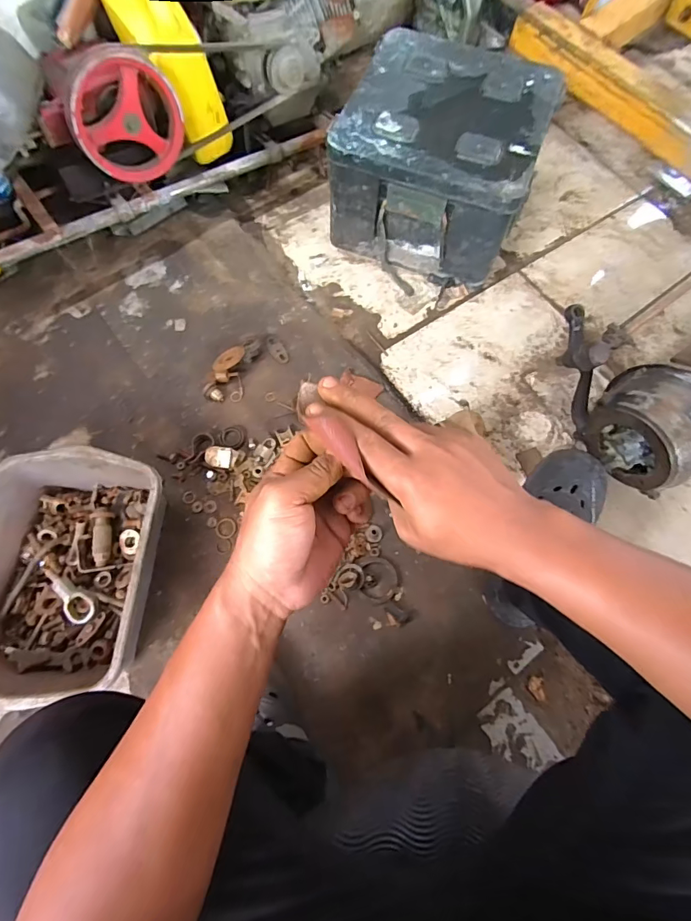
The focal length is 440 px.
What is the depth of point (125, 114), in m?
0.724
